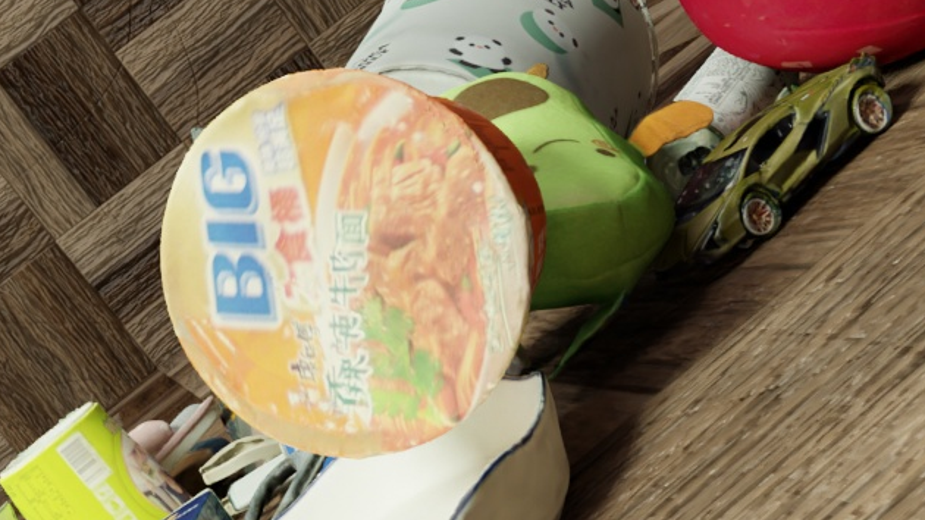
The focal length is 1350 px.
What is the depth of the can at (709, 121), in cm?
79.0
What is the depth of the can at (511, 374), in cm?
72.8
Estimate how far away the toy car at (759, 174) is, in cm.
66.4
